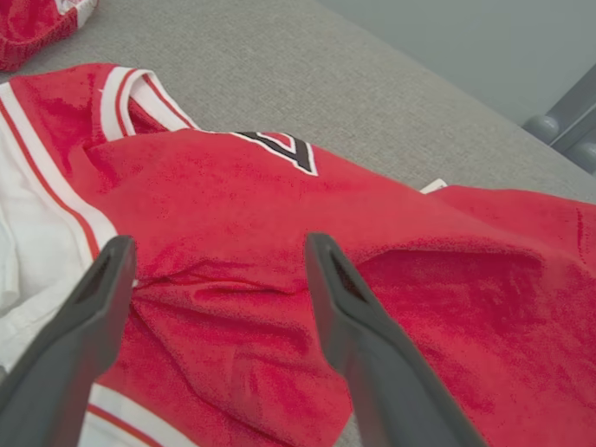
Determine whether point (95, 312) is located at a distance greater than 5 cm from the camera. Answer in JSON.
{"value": true}
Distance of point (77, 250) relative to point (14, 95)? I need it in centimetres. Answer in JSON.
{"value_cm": 11.2}
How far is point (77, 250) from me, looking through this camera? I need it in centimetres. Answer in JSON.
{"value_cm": 16.5}
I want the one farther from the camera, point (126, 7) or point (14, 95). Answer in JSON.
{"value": "point (126, 7)"}
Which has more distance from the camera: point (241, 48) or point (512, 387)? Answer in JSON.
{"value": "point (241, 48)"}
